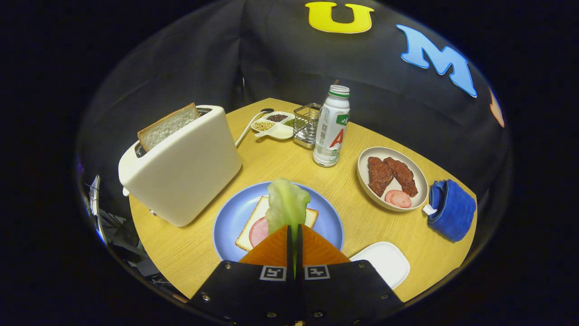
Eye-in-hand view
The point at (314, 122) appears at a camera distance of 13.3 in.
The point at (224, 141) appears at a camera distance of 9.5 in.
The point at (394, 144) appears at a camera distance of 16.3 in.
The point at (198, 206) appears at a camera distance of 9.1 in.
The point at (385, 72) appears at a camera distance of 13.1 in.
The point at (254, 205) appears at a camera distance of 9.9 in.
